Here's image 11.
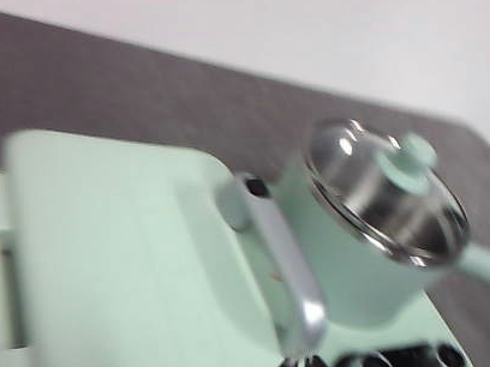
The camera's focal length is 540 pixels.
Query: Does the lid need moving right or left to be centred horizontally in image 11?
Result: left
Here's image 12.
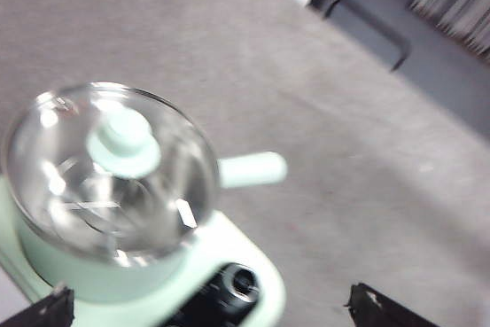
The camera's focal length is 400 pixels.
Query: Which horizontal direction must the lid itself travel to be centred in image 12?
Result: right
